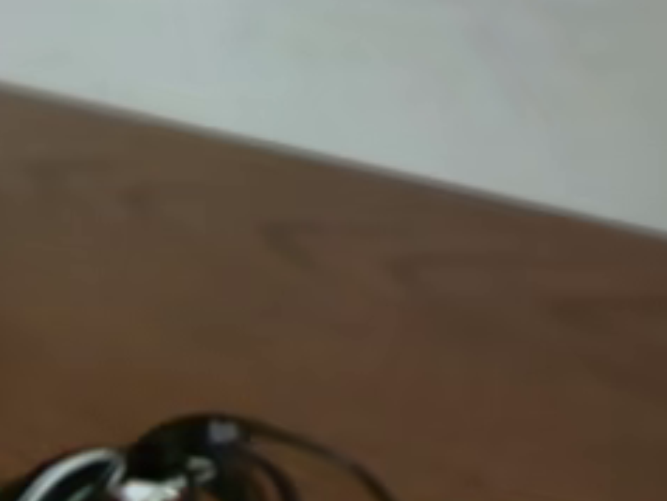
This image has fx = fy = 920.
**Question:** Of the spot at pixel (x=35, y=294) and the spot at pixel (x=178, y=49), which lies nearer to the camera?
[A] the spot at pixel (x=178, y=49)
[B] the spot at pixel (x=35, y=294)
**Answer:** B

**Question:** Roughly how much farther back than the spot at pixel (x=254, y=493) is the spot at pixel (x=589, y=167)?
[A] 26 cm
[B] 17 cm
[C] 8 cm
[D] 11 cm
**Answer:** B

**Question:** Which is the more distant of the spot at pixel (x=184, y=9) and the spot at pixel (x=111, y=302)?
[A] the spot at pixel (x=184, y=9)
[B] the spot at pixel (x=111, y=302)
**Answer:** A

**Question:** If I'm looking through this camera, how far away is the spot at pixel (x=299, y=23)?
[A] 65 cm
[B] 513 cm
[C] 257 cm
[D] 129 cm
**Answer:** A

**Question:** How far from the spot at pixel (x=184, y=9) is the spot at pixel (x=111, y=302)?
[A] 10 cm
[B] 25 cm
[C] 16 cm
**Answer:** B

